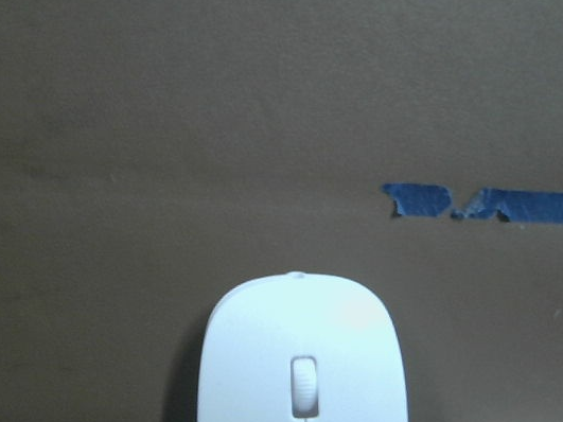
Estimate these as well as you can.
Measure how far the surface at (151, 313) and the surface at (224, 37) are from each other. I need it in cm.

A straight line from the surface at (151, 313) to the surface at (224, 37) would be 8.5 cm long.

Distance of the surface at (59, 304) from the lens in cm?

The scene depth at the surface at (59, 304) is 14.6 cm.

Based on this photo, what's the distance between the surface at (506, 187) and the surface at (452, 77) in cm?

The Euclidean distance from the surface at (506, 187) to the surface at (452, 77) measures 3.8 cm.

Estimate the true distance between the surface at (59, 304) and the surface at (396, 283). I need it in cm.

The 3D distance between the surface at (59, 304) and the surface at (396, 283) comes to 10.3 cm.

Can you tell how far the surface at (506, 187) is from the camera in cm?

The z-distance from the camera to the surface at (506, 187) is 15.5 cm.

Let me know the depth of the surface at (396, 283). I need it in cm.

In this image, the depth of the surface at (396, 283) is roughly 15.5 cm.

